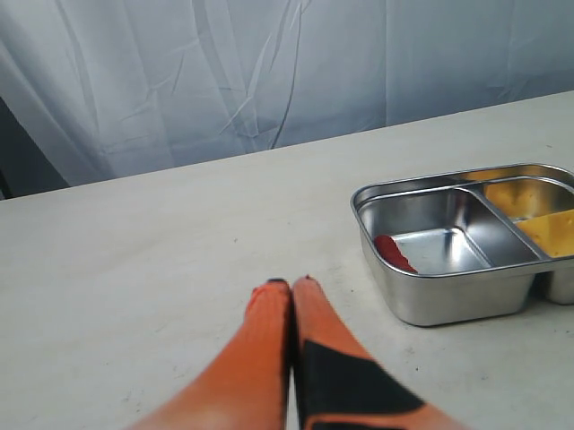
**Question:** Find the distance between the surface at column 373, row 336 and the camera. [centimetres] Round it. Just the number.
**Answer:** 34

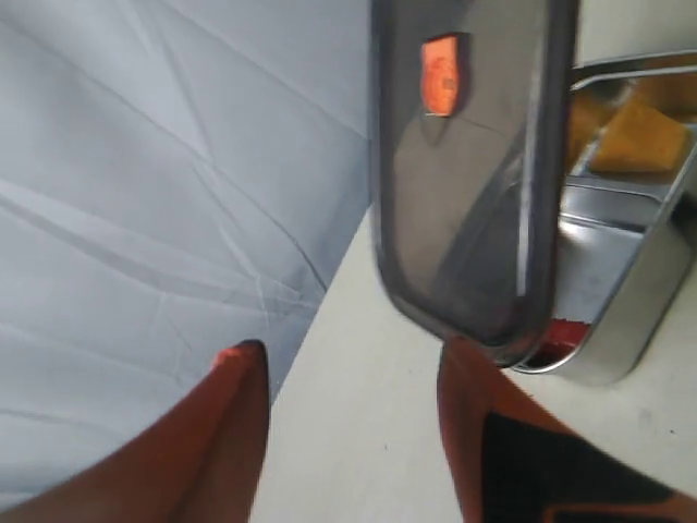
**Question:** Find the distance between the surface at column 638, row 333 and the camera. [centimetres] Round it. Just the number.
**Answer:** 31

